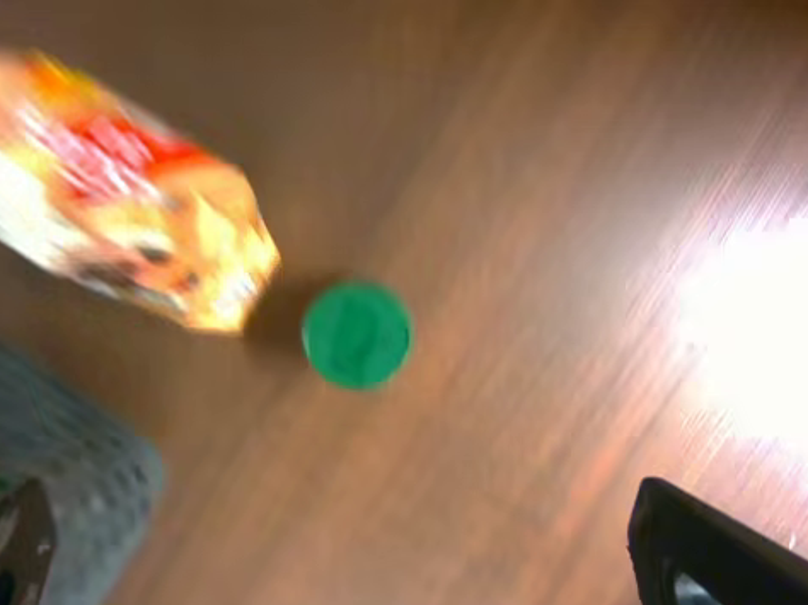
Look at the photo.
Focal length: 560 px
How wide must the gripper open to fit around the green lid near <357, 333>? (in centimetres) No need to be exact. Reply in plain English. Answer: Just about 7 cm.
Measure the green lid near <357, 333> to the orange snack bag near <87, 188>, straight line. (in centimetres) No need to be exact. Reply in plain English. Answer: My estimate is 17 cm.
